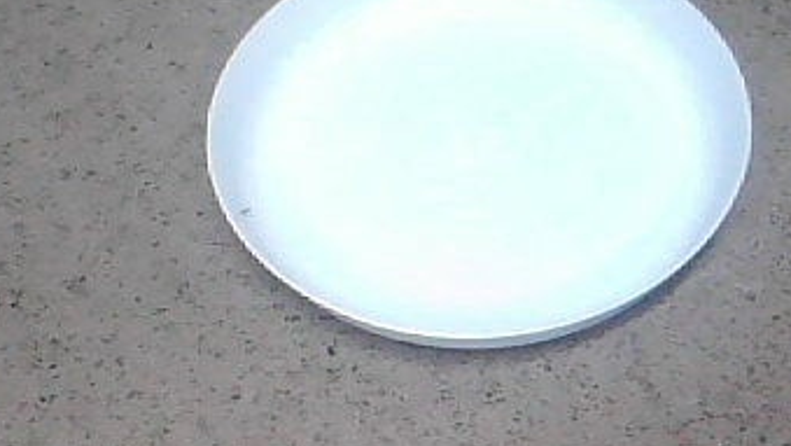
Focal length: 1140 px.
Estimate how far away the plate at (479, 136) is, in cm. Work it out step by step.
Real size ≈ 18.3 cm
Edges: (206, 140), (750, 140)
Size in pixels = 750 - 206 = 544 px
Distance = focal length · real size / size in pixels = 1140 · 18.3 / 544 = 38.3 cm
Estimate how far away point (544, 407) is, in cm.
35.0
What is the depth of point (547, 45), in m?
0.428
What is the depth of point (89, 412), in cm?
35.6
